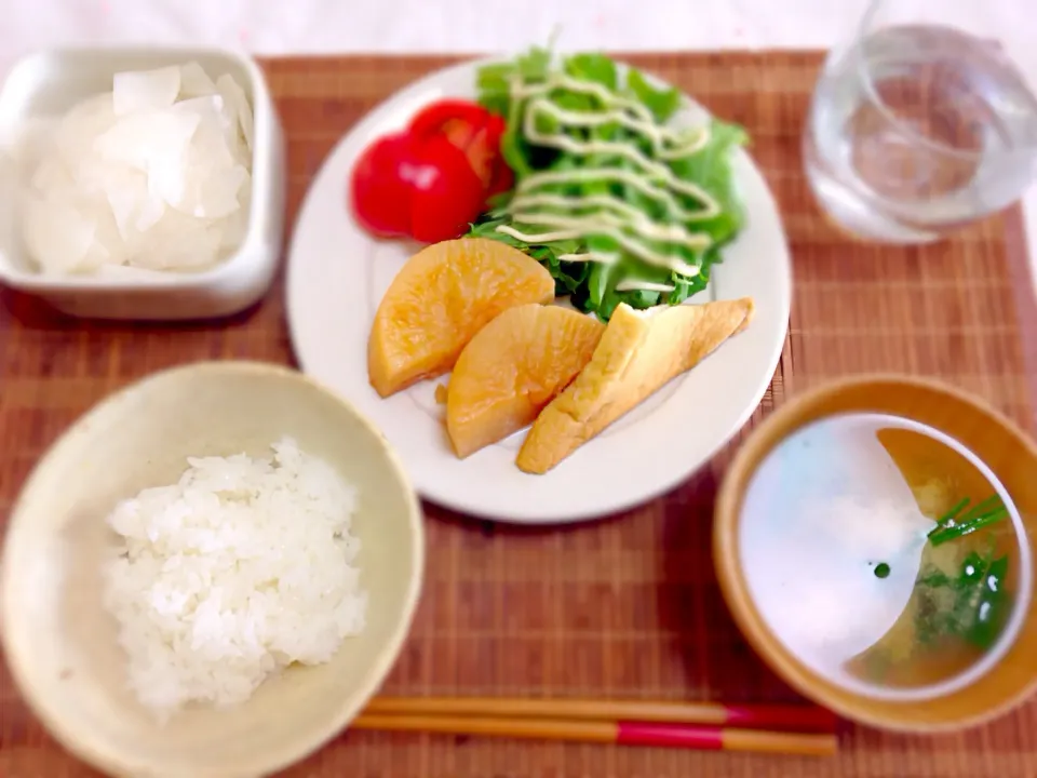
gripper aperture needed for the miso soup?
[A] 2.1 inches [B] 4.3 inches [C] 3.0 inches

B

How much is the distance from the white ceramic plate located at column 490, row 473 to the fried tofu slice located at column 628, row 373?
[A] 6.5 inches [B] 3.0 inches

B

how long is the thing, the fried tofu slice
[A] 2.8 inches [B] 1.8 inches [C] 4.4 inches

C

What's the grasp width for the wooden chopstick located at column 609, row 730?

0.3 inches

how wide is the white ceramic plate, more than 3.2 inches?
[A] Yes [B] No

A

